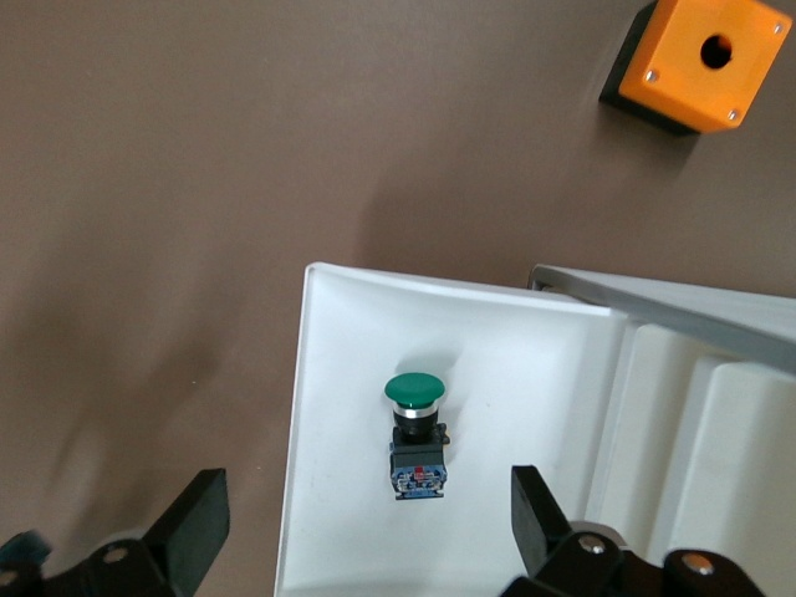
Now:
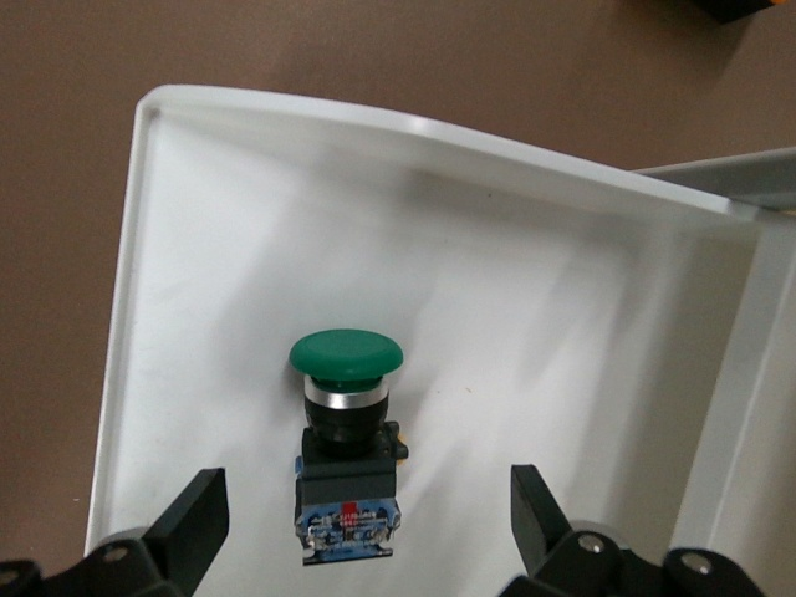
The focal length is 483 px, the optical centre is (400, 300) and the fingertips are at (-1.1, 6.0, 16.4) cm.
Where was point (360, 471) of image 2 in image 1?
[424, 450]
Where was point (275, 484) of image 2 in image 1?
[379, 456]
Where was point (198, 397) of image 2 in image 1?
[337, 410]
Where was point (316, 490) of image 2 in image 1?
[401, 460]
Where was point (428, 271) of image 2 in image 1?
[461, 339]
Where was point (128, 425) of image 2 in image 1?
[303, 425]
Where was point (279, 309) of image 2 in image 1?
[378, 363]
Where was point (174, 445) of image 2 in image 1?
[325, 436]
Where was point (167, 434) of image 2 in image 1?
[321, 430]
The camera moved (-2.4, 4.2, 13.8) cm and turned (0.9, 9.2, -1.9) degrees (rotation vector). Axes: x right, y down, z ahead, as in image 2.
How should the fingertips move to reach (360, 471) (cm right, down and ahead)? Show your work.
Same point in image 1: (424, 450)
Lens distortion: small, but there's too little parallax to triangulate reliably
Estimated depth ~ 16.1 cm
Right of the camera = (x - centre x) * depth / focal length = (360 - 400) * 16.1 / 483 = -1.3 cm
Down from the camera = (y - centre y) * depth / focal length = (471 - 300) * 16.1 / 483 = 5.7 cm
Offset = (right, down, depth) - fingertips = (-1.3, 5.7, 16.1) - (-1.1, 6.0, 16.4) = (-0.2, -0.3, -0.3) cm
Would the fingertips close on that exact spot? yes
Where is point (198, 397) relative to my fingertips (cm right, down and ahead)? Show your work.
Same point in image 1: (337, 410)
Lens distortion: small
Corrected for the turn = (337, 410) rotated by (-0.9, -9.2, 1.9) degrees = (251, 419)
Shift in x = 251 - 198 = 53 px
Pixels from centre = 251 - 400 = -149 px
Depth = (focal length * move right - pixels from centre * move ahead) / shift = (483 * (-2.4) - (-149) * 13.8) / 53 = (-1159.2 - (-2056.2)) / 53 = 897 / 53 = 16.9 cm
Right of the camera = (x - centre x) * depth / focal length = (198 - 400) * 16.9 / 483 = -7.1 cm
Down from the camera = (y - centre y) * depth / focal length = (397 - 300) * 16.9 / 483 = 3.4 cm
Offset = (right, down, depth) - fingertips = (-7.1, 3.4, 16.9) - (-1.1, 6.0, 16.4) = (-6.0, -2.6, 0.5) cm
Would the fingertips close on that exact spot? no
